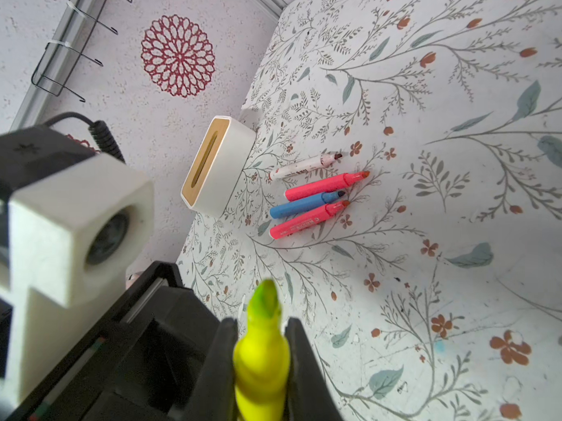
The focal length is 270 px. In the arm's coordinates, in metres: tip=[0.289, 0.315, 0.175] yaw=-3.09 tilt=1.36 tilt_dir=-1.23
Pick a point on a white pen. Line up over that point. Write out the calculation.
White pen: at (320, 162)
Where the gripper would land: (258, 333)
Offset right in the picture ≈ -0.054 m, after correcting for the viewing angle (in raw pixels, the point is right of the landing spot)
Offset up in the picture ≈ 0.208 m
Picture right, in the arm's axes = (cos(yaw), sin(yaw)) = (cos(-3.09), sin(-3.09)) = (-0.999, -0.052)
Picture up, in the arm's axes = (-sin(yaw), cos(yaw)) = (0.052, -0.999)
Move = offset right · picture right + offset up · picture up = -0.054 · (-0.999, -0.052) + 0.208 · (0.052, -0.999) = (0.065, -0.205) m
New position = tip + move = (0.289, 0.315) + (0.065, -0.205) = (0.354, 0.110) m
Length of the move = √(0.065² + (-0.205)²) = 0.215 m
Already lined up (within 0.02 m)? 0.215 ≥ 0.02, so no
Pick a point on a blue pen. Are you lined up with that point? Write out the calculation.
Blue pen: at (306, 204)
Where the gripper would land: (258, 333)
Offset right in the picture ≈ -0.087 m, after correcting for the viewing angle (in raw pixels, the point is right of the landing spot)
Offset up in the picture ≈ 0.170 m
Picture right, in the arm's axes = (cos(yaw), sin(yaw)) = (cos(-3.09), sin(-3.09)) = (-0.999, -0.052)
Picture up, in the arm's axes = (-sin(yaw), cos(yaw)) = (0.052, -0.999)
Move = offset right · picture right + offset up · picture up = -0.087 · (-0.999, -0.052) + 0.170 · (0.052, -0.999) = (0.096, -0.165) m
New position = tip + move = (0.289, 0.315) + (0.096, -0.165) = (0.385, 0.150) m
Length of the move = √(0.096² + (-0.165)²) = 0.191 m
Lined up (within 0.02 m)? 0.191 ≥ 0.02, so no
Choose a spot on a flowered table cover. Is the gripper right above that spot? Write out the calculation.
Flowered table cover: at (461, 62)
Where the gripper would land: (258, 333)
Offset right in the picture ≈ 0.103 m
Offset up in the picture ≈ 0.206 m
Picture right, in the arm's axes = (cos(yaw), sin(yaw)) = (cos(-3.09), sin(-3.09)) = (-0.999, -0.052)
Picture up, in the arm's axes = (-sin(yaw), cos(yaw)) = (0.052, -0.999)
Move = offset right · picture right + offset up · picture up = 0.103 · (-0.999, -0.052) + 0.206 · (0.052, -0.999) = (-0.092, -0.211) m
New position = tip + move = (0.289, 0.315) + (-0.092, -0.211) = (0.197, 0.104) m
Length of the move = √((-0.092)² + (-0.211)²) = 0.230 m
Lined up (within 0.02 m)? 0.230 ≥ 0.02, so no
